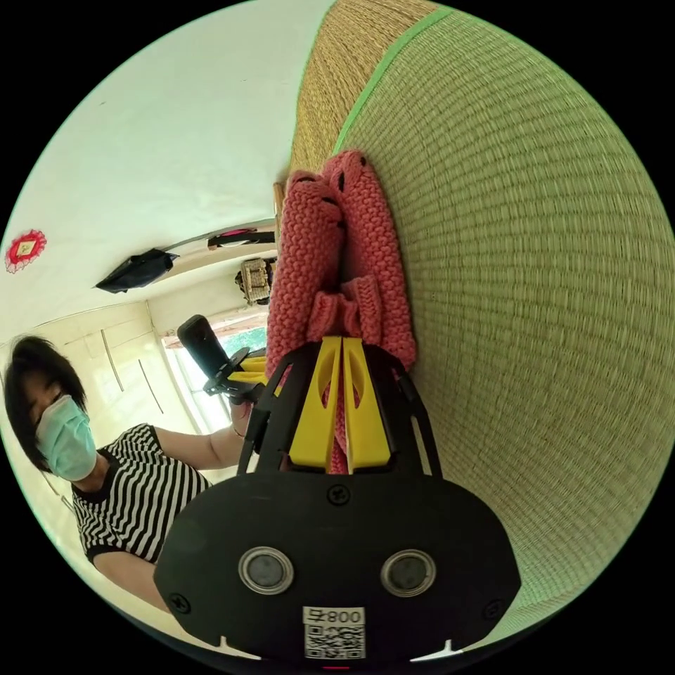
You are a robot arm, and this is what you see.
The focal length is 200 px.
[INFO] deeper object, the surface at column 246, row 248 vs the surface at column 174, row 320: the surface at column 174, row 320
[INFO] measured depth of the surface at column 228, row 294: 2.79 m
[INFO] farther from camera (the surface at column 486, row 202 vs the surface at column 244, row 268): the surface at column 244, row 268
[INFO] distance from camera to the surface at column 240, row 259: 1.99 m
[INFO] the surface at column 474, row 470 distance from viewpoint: 0.11 m
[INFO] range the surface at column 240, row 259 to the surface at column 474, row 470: 2.48 m
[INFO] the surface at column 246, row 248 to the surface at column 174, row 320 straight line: 2.13 m
